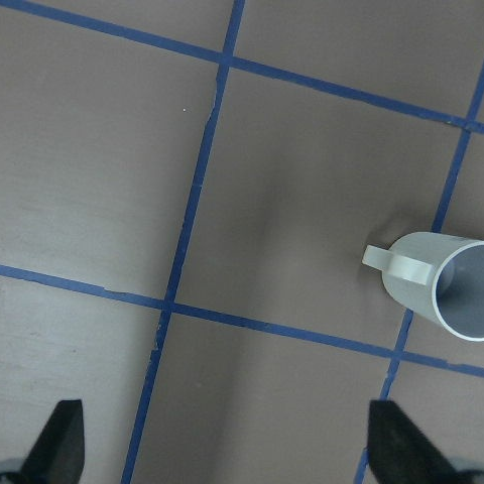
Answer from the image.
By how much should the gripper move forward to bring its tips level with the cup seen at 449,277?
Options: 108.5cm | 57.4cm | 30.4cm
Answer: 30.4cm
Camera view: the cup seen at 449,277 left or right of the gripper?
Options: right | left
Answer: right
